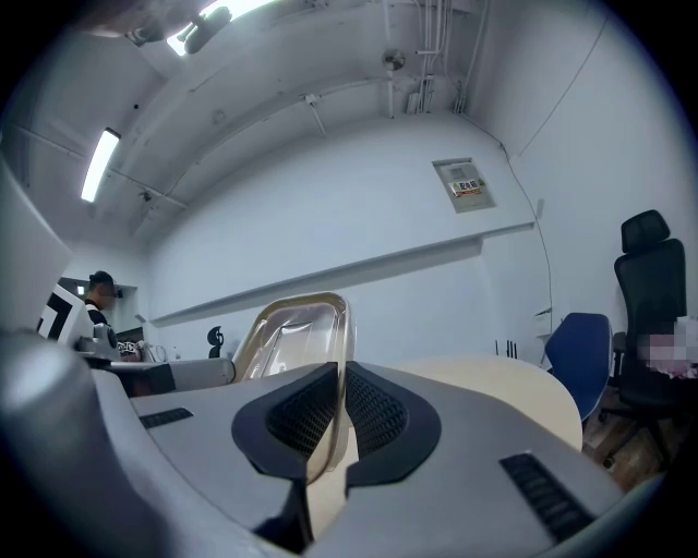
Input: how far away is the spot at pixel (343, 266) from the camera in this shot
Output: Depth: 1.24 m.
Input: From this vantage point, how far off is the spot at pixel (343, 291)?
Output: That's 1.34 m.
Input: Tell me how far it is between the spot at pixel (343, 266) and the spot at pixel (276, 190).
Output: About 1.05 m.
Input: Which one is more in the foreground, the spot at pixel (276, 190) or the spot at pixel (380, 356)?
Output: Going with the spot at pixel (380, 356).
